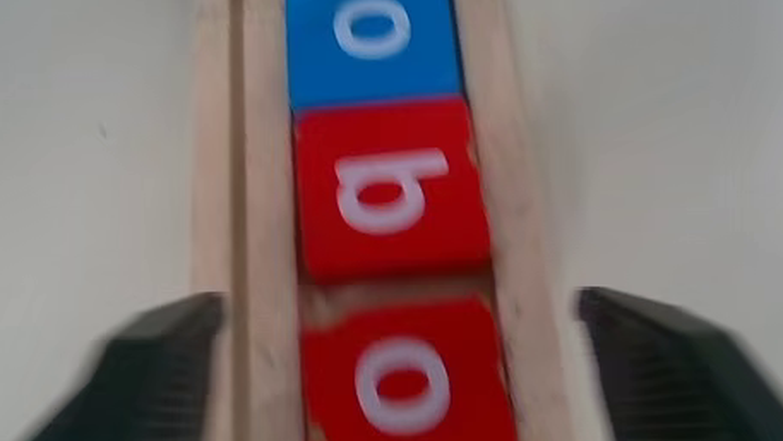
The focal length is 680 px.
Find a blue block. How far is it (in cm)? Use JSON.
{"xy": [370, 38], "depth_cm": 12.3}
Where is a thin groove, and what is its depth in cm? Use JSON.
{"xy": [237, 112], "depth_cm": 12.5}
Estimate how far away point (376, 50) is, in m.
0.122
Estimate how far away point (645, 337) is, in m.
0.082
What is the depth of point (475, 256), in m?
0.108
